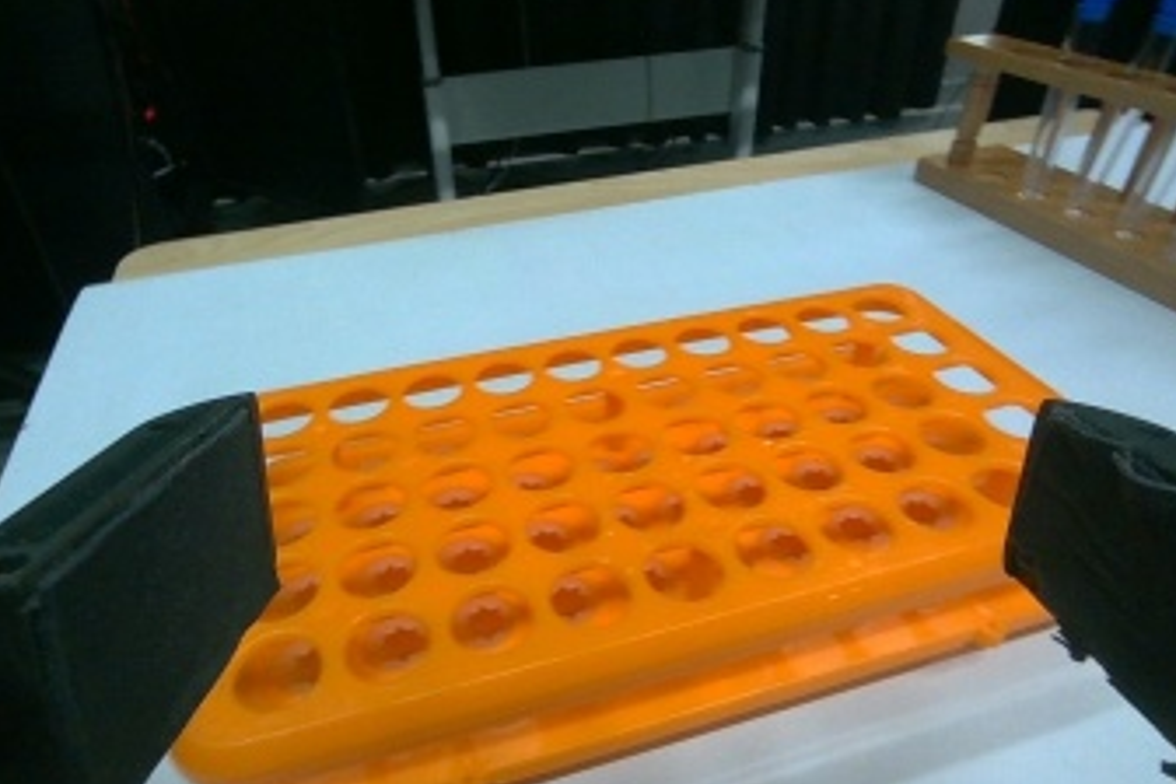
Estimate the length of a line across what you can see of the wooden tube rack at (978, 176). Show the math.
True size ≈ 9.5 cm
Opposite edges: (1110, 277), (1162, 74)
Size in pixels = √((1162 − 1110)² + (277 − 74)²) = 210 px
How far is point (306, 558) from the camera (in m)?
0.18
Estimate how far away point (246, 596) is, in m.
0.08
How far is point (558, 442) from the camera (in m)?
0.21
